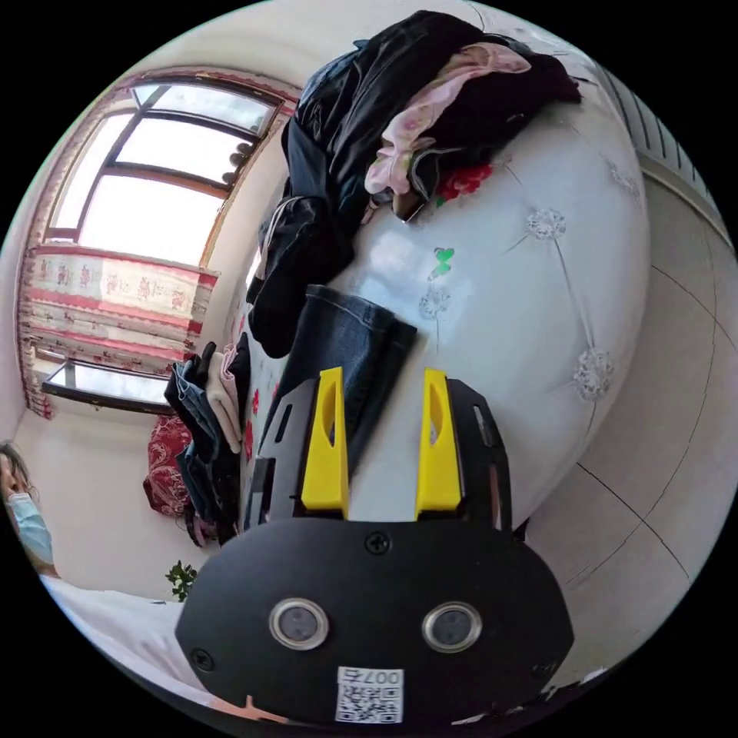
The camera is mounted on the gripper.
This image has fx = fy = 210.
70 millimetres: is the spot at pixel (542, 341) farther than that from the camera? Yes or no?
Yes.
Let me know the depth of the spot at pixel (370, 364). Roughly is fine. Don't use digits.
Two hundred ten millimetres.
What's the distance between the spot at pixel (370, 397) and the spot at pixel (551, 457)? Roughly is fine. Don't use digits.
One hundred sixty-nine millimetres.
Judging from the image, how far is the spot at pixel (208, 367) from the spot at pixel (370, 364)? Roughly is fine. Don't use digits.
Seven hundred eighty-four millimetres.
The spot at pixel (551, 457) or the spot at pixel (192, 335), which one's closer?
The spot at pixel (551, 457).
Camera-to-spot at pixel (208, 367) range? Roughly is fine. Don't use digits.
Six hundred eighty-seven millimetres.
